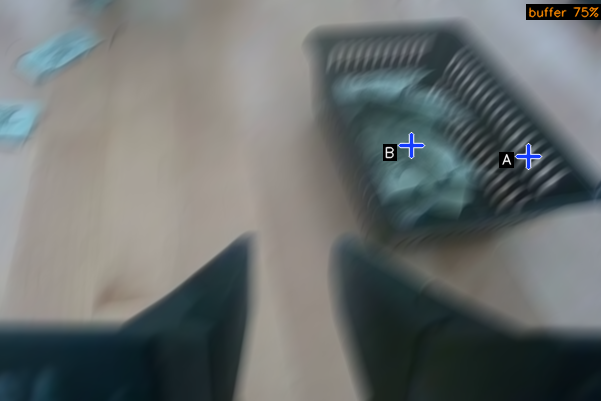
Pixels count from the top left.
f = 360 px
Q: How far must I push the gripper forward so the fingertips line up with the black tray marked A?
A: 4.2 inches
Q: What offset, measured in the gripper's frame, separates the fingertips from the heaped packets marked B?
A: right 3.1 inches, then up 0.4 inches, then forward 4.5 inches
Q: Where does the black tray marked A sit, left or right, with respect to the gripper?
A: right
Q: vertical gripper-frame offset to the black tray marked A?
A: up 0.3 inches
